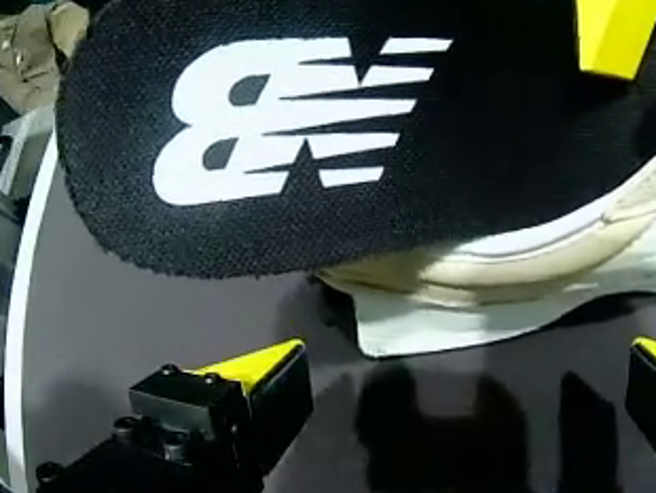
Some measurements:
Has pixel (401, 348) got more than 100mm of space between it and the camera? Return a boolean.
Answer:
True
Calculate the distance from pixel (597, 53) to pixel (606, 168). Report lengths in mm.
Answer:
Around 32mm.
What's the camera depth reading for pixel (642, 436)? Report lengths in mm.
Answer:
Around 132mm.
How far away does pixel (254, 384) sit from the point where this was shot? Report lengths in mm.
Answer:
Around 93mm.
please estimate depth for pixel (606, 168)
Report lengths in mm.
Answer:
Around 93mm.
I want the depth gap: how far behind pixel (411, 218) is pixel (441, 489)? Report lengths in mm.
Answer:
Around 68mm.
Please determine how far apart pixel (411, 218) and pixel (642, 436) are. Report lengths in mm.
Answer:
Around 138mm.
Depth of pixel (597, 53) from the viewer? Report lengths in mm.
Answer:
Around 73mm.
